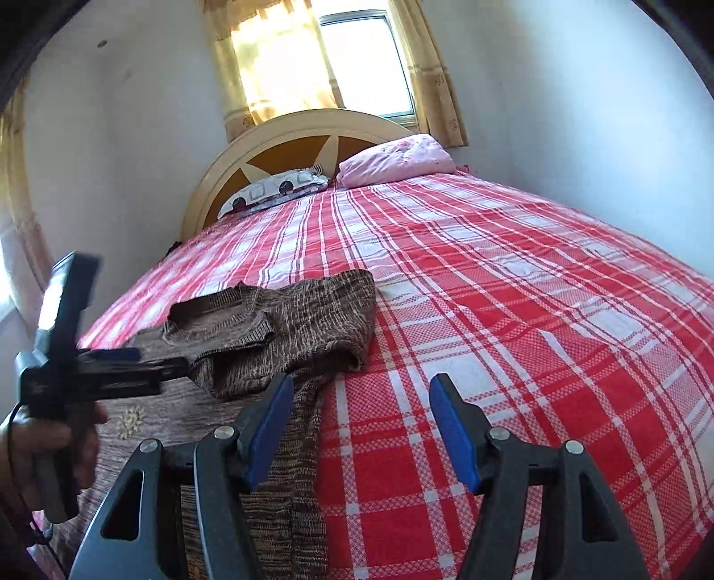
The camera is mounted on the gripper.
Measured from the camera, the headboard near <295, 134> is 144.8 centimetres away.
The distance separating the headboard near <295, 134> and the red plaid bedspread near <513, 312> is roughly 173.2 centimetres.
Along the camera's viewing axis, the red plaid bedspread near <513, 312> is 22.5 centimetres out.
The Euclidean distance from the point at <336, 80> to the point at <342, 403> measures 188.8 centimetres.
